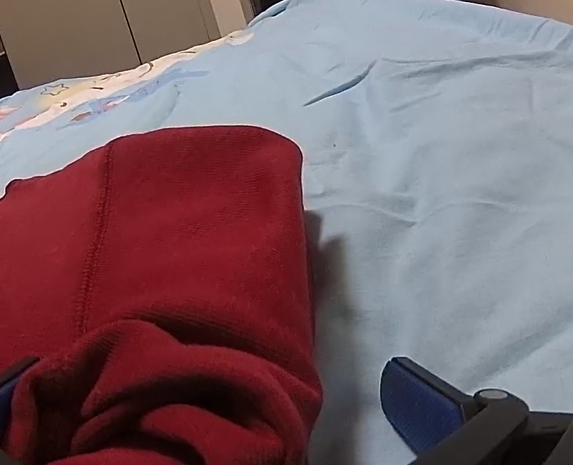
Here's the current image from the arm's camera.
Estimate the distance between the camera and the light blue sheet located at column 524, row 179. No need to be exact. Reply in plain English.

20 centimetres or so.

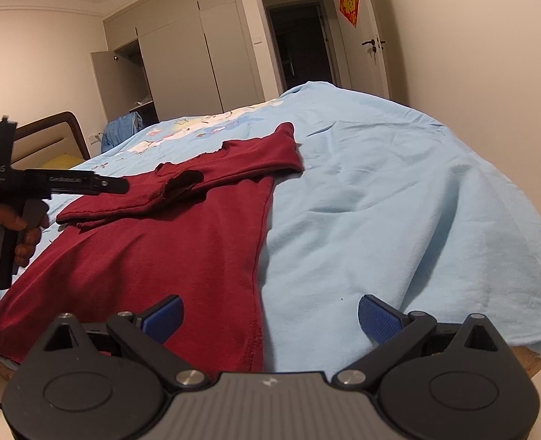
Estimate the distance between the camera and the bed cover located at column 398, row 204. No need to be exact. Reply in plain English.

23 centimetres or so.

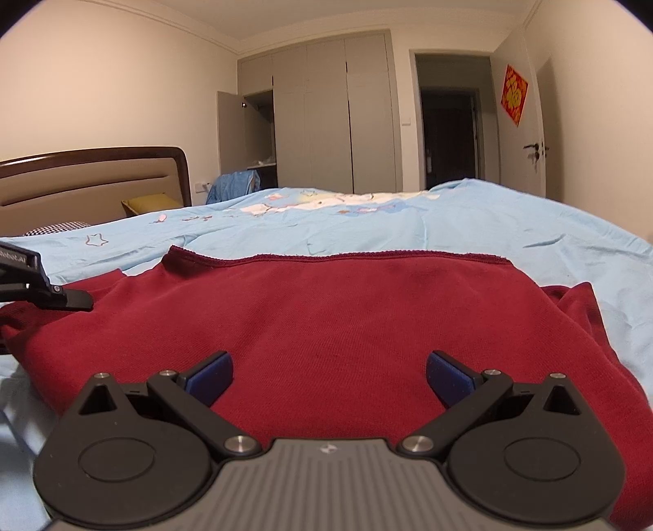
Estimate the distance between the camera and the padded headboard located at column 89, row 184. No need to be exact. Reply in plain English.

132 centimetres or so.

